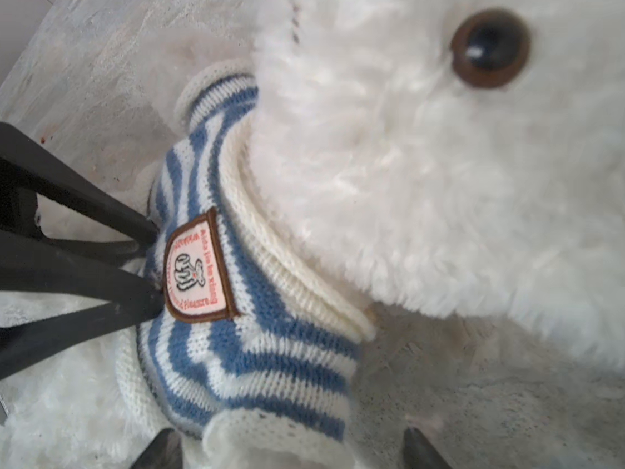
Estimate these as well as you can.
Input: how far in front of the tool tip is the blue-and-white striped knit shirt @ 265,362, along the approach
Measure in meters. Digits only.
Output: 0.018
